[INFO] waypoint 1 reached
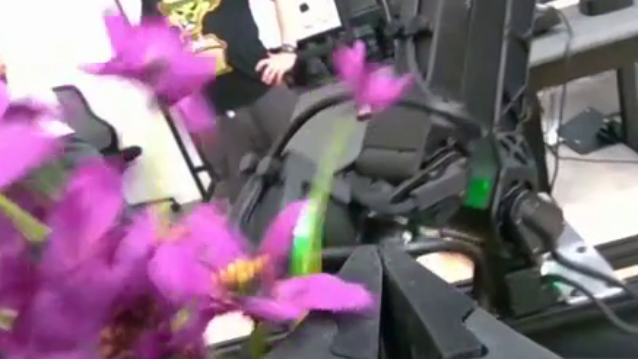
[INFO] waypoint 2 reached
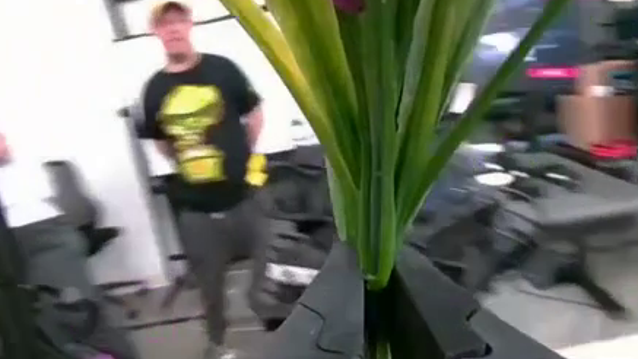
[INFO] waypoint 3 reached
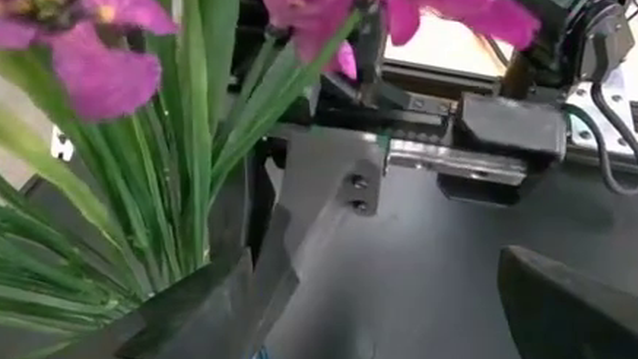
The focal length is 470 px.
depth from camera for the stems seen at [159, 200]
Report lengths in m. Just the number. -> 0.125
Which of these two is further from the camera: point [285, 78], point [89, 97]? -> point [285, 78]
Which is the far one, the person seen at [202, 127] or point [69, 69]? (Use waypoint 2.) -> point [69, 69]
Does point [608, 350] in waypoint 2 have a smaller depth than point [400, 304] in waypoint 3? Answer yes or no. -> No.
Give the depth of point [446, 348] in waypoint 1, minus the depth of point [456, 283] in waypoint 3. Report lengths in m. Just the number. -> -0.250
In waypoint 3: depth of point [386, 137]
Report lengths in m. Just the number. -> 0.156
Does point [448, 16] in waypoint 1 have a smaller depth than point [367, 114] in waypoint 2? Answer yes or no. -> No.
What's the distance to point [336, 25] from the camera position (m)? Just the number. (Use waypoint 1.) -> 2.754
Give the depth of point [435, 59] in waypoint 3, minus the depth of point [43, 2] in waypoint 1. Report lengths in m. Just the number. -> -2.379
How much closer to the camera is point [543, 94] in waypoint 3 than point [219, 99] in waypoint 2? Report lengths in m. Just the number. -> 1.661
